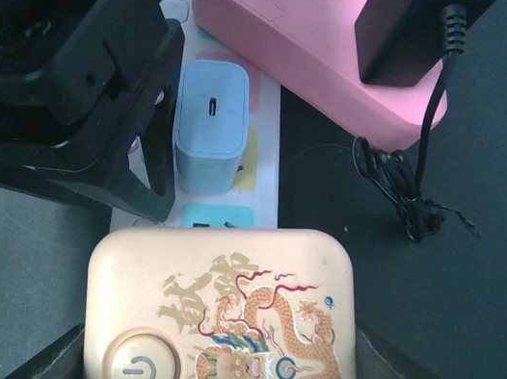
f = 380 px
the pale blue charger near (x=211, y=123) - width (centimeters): 2.8
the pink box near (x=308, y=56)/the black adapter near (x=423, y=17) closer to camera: black adapter
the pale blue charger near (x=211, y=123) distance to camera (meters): 0.146
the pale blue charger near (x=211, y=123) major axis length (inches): 2.3
